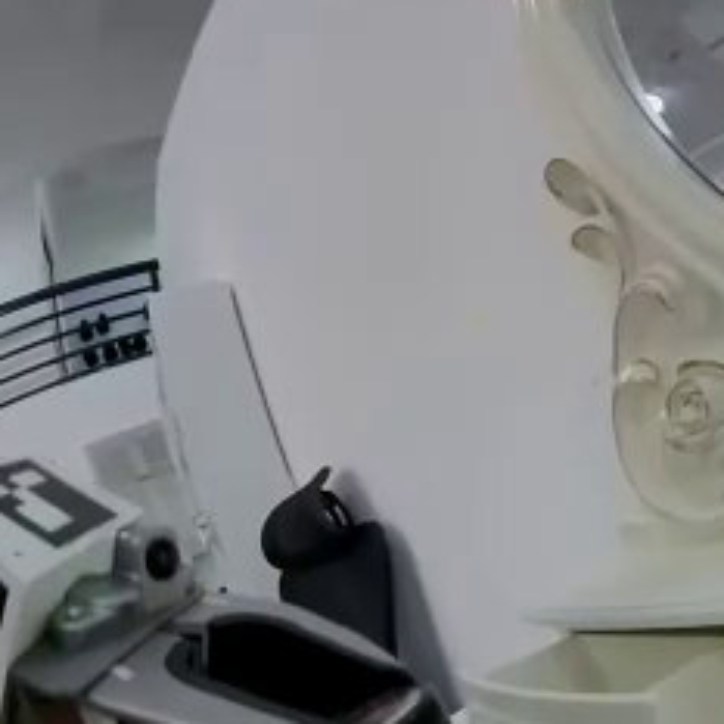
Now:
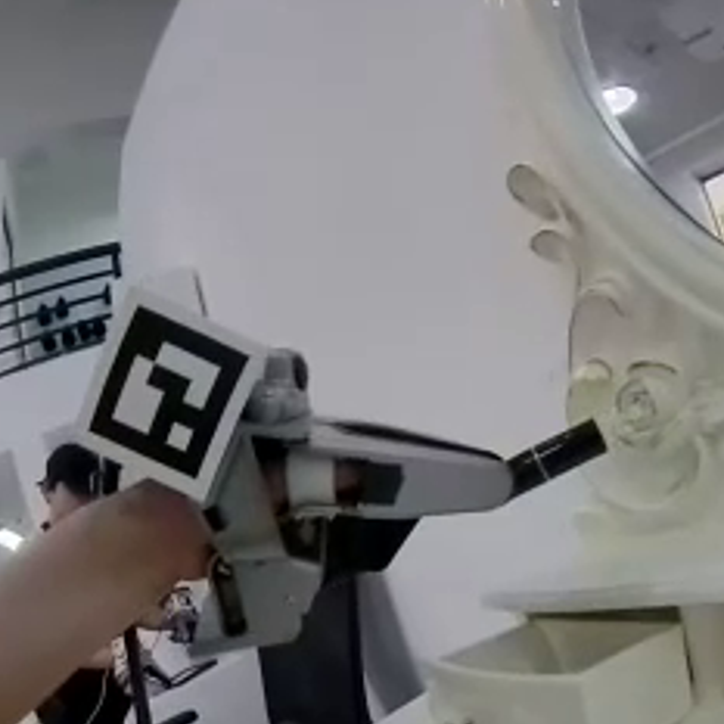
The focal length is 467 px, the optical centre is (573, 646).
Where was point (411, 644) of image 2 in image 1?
[450, 659]
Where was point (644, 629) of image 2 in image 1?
[699, 645]
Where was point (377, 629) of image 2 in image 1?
[414, 641]
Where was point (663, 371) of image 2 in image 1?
[716, 370]
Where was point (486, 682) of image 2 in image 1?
[533, 701]
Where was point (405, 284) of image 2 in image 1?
[441, 290]
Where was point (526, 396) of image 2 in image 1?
[571, 402]
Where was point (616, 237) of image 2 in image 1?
[662, 231]
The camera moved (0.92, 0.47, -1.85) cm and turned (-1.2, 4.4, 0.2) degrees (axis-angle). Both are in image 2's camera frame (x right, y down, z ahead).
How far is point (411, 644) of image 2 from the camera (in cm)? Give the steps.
In image 1: (450, 659)
Lens distortion: small
Corrected for the turn = (450, 659) rotated by (1.2, -4.4, -0.2) degrees = (411, 650)
Disparity in y = 650 - 644 = 6 px, too small to triangulate
Depth by eye ≈ 89.0 cm
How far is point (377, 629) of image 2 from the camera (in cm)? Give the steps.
In image 1: (414, 641)
Lens distortion: too large to triangulate
Depth by eye ≈ 97.8 cm
